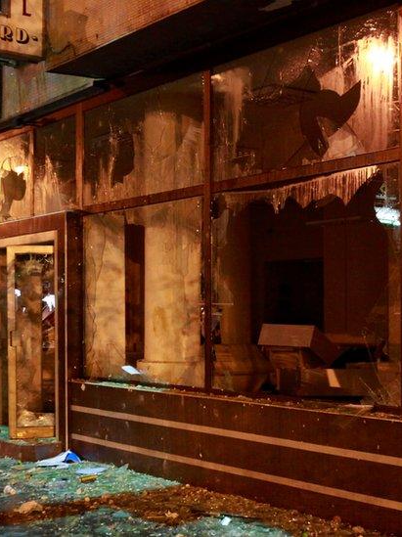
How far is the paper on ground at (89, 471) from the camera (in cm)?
861.7
